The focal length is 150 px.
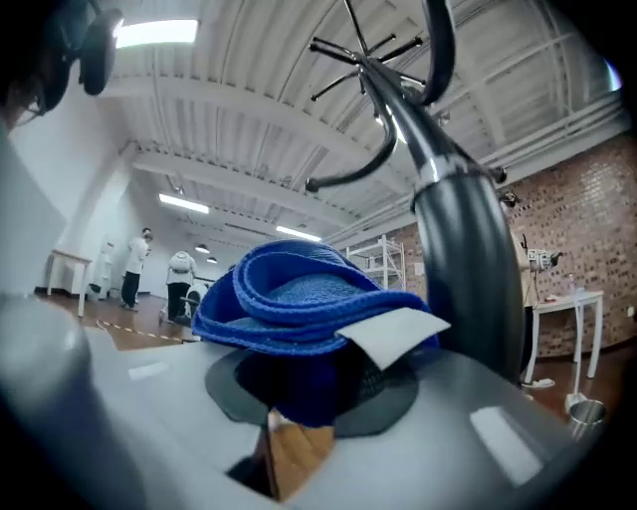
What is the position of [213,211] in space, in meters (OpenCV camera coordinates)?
(-3.064, -1.226, 3.871)

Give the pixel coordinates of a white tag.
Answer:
(394, 333)

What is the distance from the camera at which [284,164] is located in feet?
7.53

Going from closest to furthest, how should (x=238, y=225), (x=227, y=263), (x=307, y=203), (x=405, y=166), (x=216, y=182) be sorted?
(x=405, y=166) < (x=216, y=182) < (x=307, y=203) < (x=238, y=225) < (x=227, y=263)

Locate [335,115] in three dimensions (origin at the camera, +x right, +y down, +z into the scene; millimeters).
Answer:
(222, -1638, 1413)

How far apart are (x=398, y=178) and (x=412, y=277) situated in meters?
1.64

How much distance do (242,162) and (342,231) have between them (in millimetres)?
2603

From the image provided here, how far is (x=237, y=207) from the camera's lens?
12.456 feet

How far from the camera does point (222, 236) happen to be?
507.9 centimetres

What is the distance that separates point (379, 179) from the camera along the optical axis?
203.9 cm

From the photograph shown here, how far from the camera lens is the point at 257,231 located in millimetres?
4558

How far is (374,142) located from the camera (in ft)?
5.61

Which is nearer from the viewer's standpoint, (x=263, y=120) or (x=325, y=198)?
(x=263, y=120)

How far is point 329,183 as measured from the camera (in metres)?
0.18

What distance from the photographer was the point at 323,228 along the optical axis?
4.58m

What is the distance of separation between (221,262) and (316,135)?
6.00m

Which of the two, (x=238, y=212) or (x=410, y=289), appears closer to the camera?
(x=410, y=289)

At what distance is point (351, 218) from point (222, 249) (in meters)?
5.27
